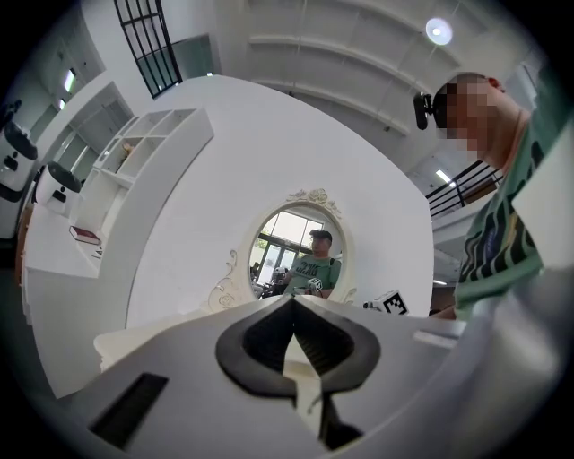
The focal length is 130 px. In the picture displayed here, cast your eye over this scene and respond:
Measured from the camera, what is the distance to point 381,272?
0.64 m

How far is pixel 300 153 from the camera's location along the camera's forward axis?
85.0 cm

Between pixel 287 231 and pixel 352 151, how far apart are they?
829mm

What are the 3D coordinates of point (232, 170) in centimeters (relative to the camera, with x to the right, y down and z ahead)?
(-34.5, -35.7, 76.0)

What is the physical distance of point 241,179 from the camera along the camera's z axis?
741 millimetres

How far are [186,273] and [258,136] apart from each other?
3.304 ft

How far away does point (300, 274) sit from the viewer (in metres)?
0.64

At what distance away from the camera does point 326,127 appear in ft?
3.30

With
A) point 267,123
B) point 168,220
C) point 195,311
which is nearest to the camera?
point 195,311

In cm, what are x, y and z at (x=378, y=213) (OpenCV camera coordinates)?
(55.8, -9.3, 75.8)

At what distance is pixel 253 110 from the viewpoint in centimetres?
101.5

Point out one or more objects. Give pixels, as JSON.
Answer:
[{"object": "mirror", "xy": [301, 251]}]

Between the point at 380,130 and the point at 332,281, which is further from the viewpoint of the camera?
the point at 380,130

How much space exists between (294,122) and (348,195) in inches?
31.77

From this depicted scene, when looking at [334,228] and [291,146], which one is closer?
[334,228]

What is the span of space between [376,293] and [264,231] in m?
0.68

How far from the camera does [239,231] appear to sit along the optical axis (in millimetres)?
642

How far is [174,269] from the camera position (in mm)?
563
